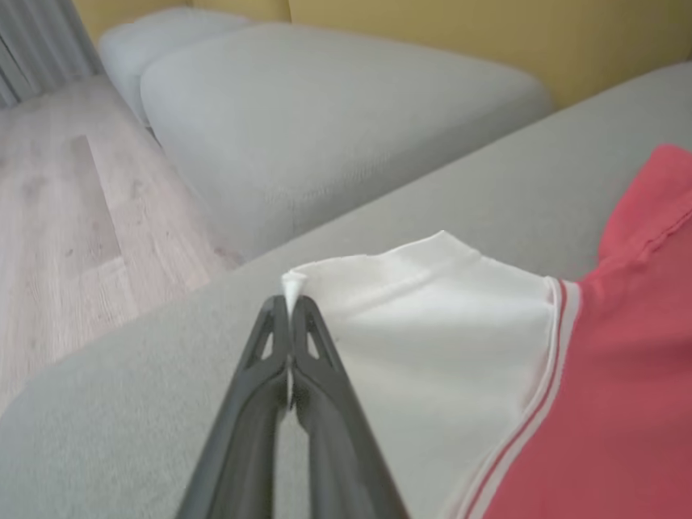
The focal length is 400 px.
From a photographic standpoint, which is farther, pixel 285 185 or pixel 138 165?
pixel 138 165

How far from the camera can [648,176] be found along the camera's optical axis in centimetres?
35.9

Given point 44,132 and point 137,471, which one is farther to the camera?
point 44,132

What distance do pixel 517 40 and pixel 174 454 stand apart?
874mm

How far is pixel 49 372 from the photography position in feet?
1.079

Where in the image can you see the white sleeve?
[434,336]

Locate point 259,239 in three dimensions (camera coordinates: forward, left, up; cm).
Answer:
(61.8, 13.8, 3.2)

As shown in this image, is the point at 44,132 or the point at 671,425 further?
the point at 44,132

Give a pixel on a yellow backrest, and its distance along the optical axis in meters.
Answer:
[499, 20], 0.798 meters

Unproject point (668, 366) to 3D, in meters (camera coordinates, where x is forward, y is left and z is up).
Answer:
(0.202, -0.153, -0.051)

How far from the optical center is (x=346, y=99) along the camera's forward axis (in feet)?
2.255

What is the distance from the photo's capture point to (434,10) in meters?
0.909

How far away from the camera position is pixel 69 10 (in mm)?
2530

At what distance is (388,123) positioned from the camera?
2.057 ft

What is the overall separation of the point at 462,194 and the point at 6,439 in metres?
0.480

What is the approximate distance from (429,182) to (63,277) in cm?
104.1

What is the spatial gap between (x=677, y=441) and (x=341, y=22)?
1298mm

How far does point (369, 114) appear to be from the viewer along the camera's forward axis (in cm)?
64.8

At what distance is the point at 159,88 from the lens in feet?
3.493
